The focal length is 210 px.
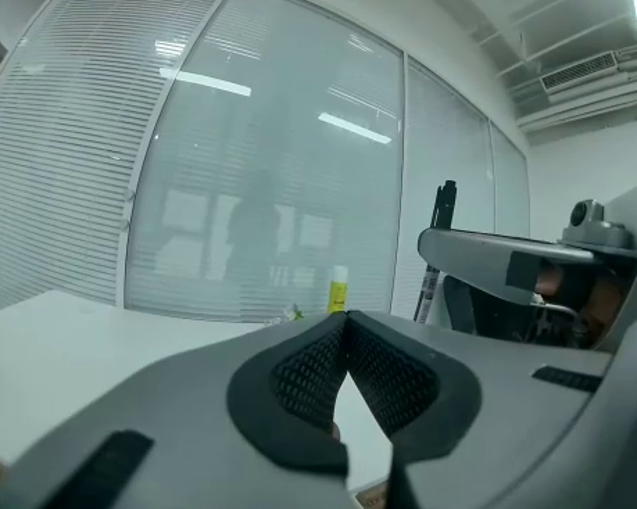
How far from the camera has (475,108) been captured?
1.188 m

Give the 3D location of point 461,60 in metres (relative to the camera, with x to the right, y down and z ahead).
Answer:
(1.262, -1.683, 1.100)

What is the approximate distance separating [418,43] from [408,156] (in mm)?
984

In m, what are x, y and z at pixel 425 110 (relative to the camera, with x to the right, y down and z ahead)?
(0.641, -0.854, 0.968)

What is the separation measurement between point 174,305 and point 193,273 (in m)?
0.134

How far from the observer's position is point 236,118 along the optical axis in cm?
64.5

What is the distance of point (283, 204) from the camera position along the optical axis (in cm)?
75.7

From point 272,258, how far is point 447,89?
64.36 inches

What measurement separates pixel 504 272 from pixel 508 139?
2.609 meters

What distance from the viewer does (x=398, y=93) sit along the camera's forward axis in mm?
885

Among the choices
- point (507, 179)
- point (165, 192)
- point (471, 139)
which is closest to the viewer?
point (165, 192)

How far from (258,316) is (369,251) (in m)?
0.528

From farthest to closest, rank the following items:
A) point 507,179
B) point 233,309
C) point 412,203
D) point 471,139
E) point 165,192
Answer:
point 507,179
point 471,139
point 412,203
point 233,309
point 165,192

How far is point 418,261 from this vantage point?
103.5 centimetres

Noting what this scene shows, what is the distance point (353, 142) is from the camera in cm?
82.2

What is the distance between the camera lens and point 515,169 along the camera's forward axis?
5.016ft

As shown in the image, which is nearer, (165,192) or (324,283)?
(165,192)

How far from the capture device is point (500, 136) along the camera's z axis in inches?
53.95

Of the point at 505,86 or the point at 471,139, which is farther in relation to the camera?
the point at 505,86

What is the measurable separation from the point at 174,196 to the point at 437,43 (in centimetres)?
207.9

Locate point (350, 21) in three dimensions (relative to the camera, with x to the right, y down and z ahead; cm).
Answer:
(14.6, -127.4, 71.2)

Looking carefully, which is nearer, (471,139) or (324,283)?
(324,283)

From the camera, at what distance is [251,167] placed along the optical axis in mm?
696
